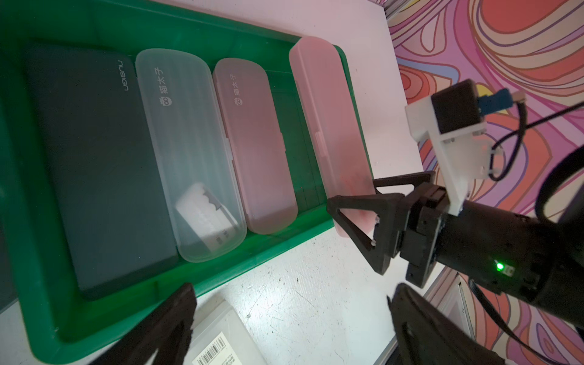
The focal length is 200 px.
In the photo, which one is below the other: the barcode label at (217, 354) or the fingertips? the barcode label at (217, 354)
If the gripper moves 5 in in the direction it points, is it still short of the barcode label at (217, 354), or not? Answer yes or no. no
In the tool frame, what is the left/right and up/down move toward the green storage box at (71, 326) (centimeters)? left 14.9 cm, down 5.6 cm
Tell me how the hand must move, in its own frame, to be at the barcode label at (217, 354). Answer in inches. left 3.0 in, down 6.1 in, forward 1.9 in
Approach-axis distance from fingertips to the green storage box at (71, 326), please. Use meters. 0.018 m
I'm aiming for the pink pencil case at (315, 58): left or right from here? right
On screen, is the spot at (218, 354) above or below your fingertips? below
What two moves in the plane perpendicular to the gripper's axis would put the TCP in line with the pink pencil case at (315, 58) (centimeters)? right 2.5 cm, up 9.7 cm
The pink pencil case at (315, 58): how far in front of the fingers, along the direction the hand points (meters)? 0.198 m
